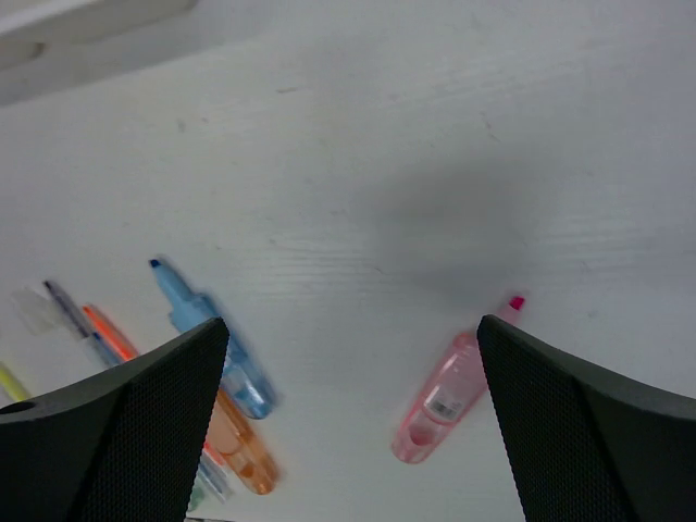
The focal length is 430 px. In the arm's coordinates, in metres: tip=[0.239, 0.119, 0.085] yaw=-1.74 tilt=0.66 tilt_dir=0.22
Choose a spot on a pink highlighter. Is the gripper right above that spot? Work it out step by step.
Pink highlighter: pixel (455, 385)
Where the gripper would land: (395, 264)
Offset right in the image ≈ 0.034 m
Offset up in the image ≈ -0.061 m
Image right, in the arm's axes = (cos(yaw), sin(yaw)) = (cos(-1.74), sin(-1.74)) = (-0.168, -0.986)
Image up, in the arm's axes = (-sin(yaw), cos(yaw)) = (0.986, -0.168)
Move = offset right · image right + offset up · image up = 0.034 · (-0.168, -0.986) + (-0.061) · (0.986, -0.168) = (-0.066, -0.023) m
New position = tip + move = (0.239, 0.119) + (-0.066, -0.023) = (0.173, 0.096) m
Length of the move = √((-0.066)² + (-0.023)²) = 0.070 m
Lined up (within 0.02 m)? 0.070 ≥ 0.02, so no
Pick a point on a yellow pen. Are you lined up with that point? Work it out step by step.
Yellow pen: pixel (11, 385)
Where the gripper would land: (395, 264)
Offset right in the image ≈ -0.285 m
Offset up in the image ≈ -0.113 m
Image right, in the arm's axes = (cos(yaw), sin(yaw)) = (cos(-1.74), sin(-1.74)) = (-0.168, -0.986)
Image up, in the arm's axes = (-sin(yaw), cos(yaw)) = (0.986, -0.168)
Move = offset right · image right + offset up · image up = -0.285 · (-0.168, -0.986) + (-0.113) · (0.986, -0.168) = (-0.064, 0.300) m
New position = tip + move = (0.239, 0.119) + (-0.064, 0.300) = (0.175, 0.419) m
Length of the move = √((-0.064)² + 0.300²) = 0.307 m
Lined up (within 0.02 m)? 0.307 ≥ 0.02, so no
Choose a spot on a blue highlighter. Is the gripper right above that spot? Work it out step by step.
Blue highlighter: pixel (243, 383)
Where the gripper would land: (395, 264)
Offset right in the image ≈ -0.088 m
Offset up in the image ≈ -0.078 m
Image right, in the arm's axes = (cos(yaw), sin(yaw)) = (cos(-1.74), sin(-1.74)) = (-0.168, -0.986)
Image up, in the arm's axes = (-sin(yaw), cos(yaw)) = (0.986, -0.168)
Move = offset right · image right + offset up · image up = -0.088 · (-0.168, -0.986) + (-0.078) · (0.986, -0.168) = (-0.062, 0.100) m
New position = tip + move = (0.239, 0.119) + (-0.062, 0.100) = (0.177, 0.219) m
Length of the move = √((-0.062)² + 0.100²) = 0.118 m
Lined up (within 0.02 m)? 0.118 ≥ 0.02, so no
